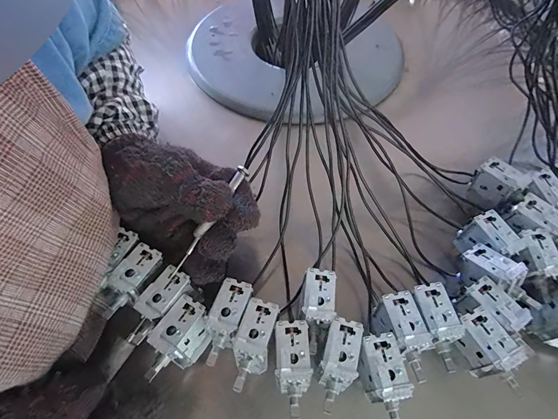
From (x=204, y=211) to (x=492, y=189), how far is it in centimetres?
26.5

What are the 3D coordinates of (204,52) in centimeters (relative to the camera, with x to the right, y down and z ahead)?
(-10.5, -22.3, 46.3)

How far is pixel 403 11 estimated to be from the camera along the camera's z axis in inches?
24.30

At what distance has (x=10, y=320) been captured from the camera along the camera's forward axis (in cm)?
17.4

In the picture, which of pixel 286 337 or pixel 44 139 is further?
pixel 286 337

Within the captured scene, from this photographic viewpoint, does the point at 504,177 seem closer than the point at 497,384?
Yes

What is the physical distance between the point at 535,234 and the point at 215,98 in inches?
14.59

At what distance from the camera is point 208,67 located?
446 millimetres

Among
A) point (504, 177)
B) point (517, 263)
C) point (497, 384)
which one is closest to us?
point (517, 263)

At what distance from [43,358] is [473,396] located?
625 mm

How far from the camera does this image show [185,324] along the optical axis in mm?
223

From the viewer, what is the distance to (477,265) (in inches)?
10.05

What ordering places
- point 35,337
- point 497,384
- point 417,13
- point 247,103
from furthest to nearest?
point 417,13, point 497,384, point 247,103, point 35,337

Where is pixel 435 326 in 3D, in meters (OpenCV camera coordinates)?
(0.106, 0.079, 0.220)

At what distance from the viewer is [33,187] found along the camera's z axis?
0.18m

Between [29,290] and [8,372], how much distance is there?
0.04 m

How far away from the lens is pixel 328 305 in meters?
0.23

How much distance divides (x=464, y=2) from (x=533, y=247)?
1.932 ft

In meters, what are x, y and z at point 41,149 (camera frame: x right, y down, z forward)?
(-0.133, -0.034, 0.182)

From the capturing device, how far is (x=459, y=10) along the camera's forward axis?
63.1cm

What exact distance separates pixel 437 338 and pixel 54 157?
26.5cm

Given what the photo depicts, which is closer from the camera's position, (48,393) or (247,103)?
(48,393)

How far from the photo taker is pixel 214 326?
219 millimetres
